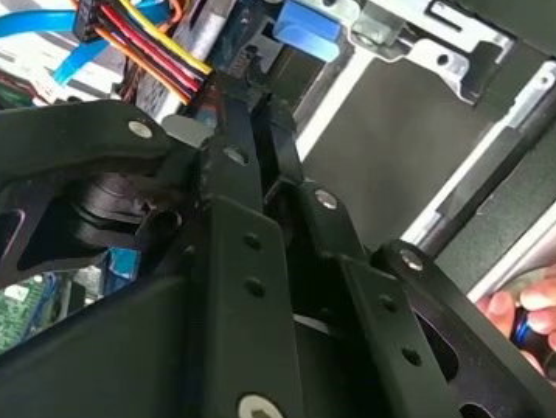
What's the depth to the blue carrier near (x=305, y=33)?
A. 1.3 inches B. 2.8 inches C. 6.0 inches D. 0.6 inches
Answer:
C. 6.0 inches
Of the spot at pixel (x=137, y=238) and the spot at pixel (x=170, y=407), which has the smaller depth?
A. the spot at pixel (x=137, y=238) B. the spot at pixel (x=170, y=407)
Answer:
B. the spot at pixel (x=170, y=407)
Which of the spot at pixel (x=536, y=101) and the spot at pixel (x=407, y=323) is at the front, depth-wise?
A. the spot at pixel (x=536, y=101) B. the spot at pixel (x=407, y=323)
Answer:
B. the spot at pixel (x=407, y=323)
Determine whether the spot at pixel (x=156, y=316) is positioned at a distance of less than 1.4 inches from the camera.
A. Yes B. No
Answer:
B. No
